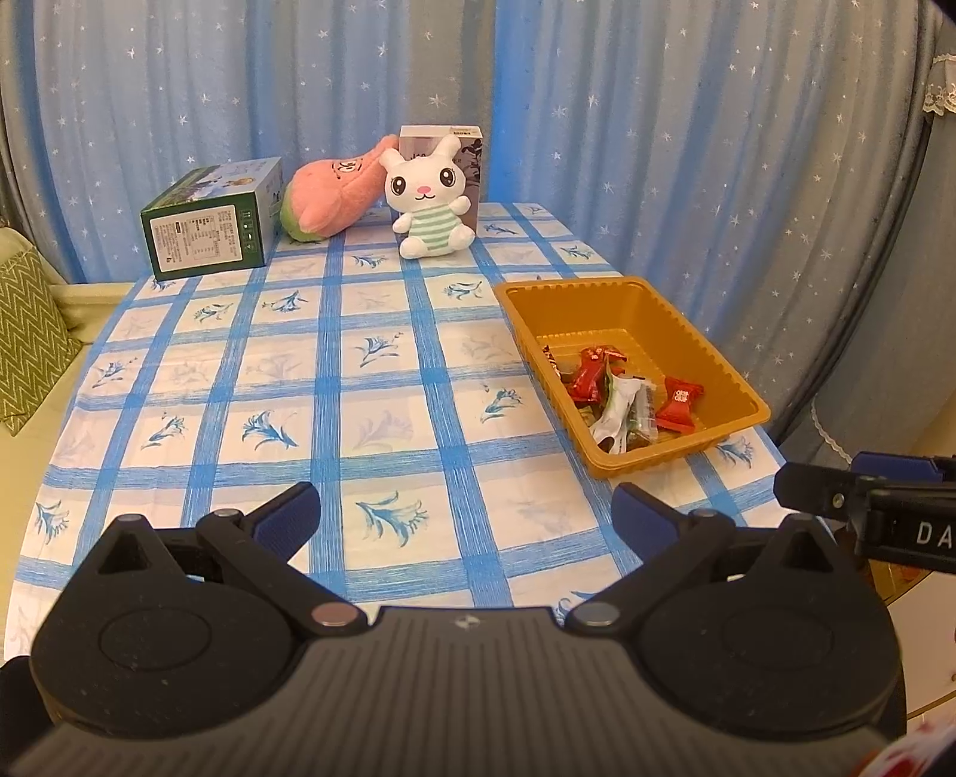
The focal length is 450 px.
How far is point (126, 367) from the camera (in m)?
0.440
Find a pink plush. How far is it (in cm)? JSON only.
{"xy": [327, 195], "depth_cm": 64.7}
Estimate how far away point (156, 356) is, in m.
0.461
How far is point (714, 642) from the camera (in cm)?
4.8
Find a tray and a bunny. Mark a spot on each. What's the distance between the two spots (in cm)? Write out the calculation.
Tray: pixel (566, 317), depth ≈ 53.8 cm
Bunny: pixel (423, 187), depth ≈ 61.0 cm
Offset in the image plane ≈ 27.5 cm
Depth offset = 61.0 - 53.8 = 7.2 cm
Total distance = sqrt(offset in the image plane^2 + depth offset^2) = sqrt(27.5^2 + 7.2^2) = 28.4 cm
